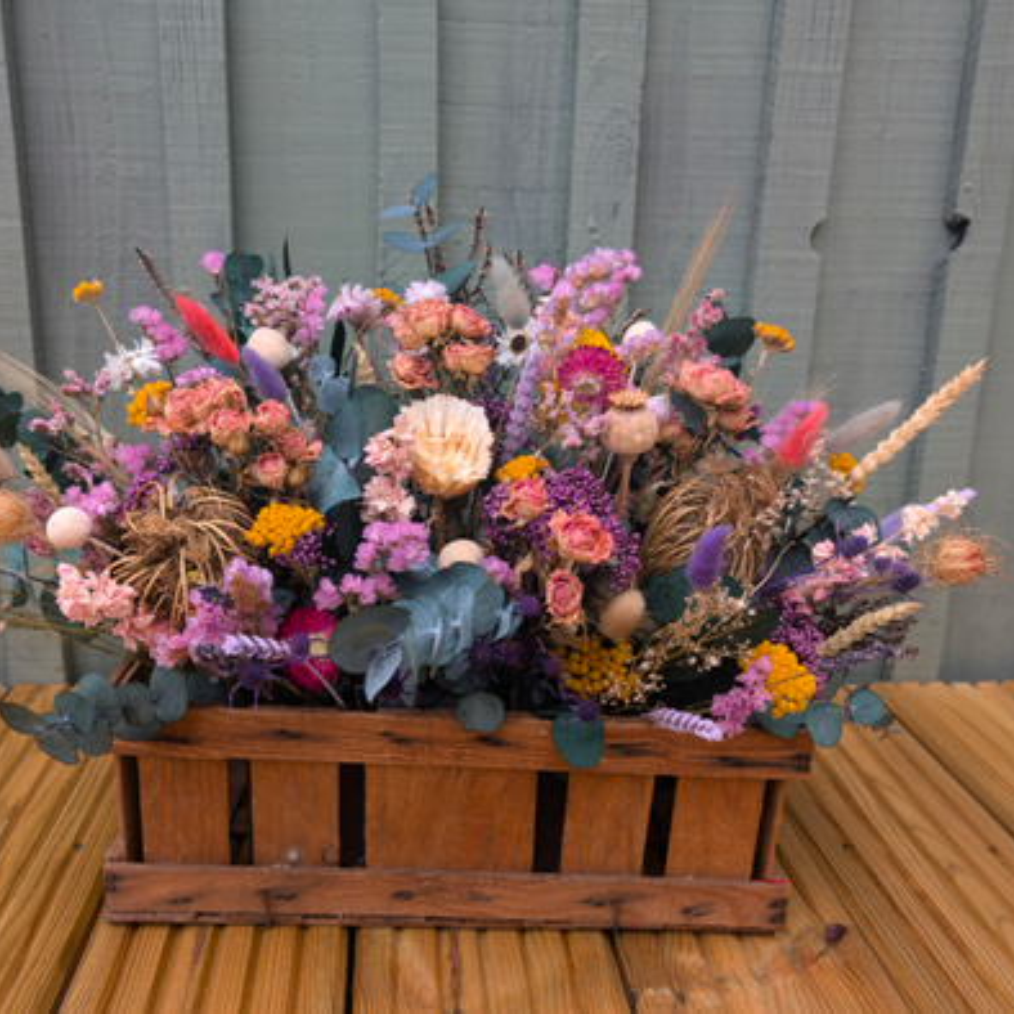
* **depth of the wooden box slat located at (x=449, y=819):** 547 mm.
* **closest between the dried flower arrangement and the spot at (x=253, y=91):** The dried flower arrangement.
* **depth at the spot at (x=93, y=52):** 743 mm.
* **the spot at (x=438, y=631) vs the spot at (x=245, y=104) closest:** The spot at (x=438, y=631).
* **the wooden crate depth:** 549 mm.
* **distance between the spot at (x=253, y=91) and the dried flower arrangement located at (x=438, y=508):** 393 mm.
